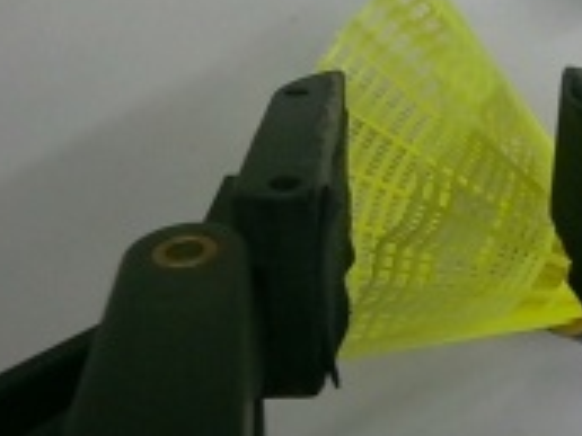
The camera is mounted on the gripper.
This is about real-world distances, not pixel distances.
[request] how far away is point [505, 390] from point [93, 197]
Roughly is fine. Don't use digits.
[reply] nine centimetres
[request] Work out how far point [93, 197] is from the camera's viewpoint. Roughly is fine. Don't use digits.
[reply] fifteen centimetres
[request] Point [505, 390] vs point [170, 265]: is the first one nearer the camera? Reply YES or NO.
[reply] NO
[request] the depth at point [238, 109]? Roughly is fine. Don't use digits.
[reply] fifteen centimetres
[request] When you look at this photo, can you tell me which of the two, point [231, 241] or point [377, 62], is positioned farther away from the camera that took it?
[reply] point [377, 62]
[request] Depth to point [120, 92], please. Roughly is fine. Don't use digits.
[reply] fifteen centimetres
